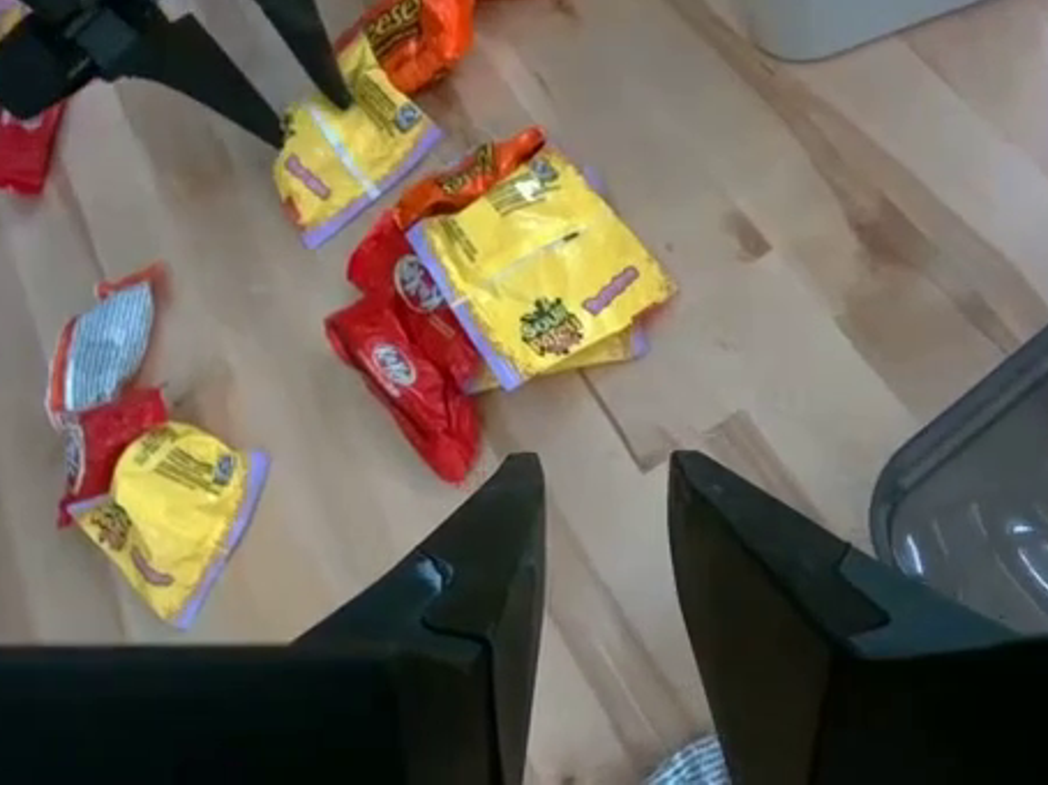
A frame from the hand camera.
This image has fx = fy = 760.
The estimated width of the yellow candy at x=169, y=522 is 55 mm.
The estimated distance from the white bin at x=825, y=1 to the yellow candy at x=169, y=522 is 338 mm.
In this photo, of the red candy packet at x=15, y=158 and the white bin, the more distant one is the red candy packet.
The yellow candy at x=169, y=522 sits 306 mm from the camera.
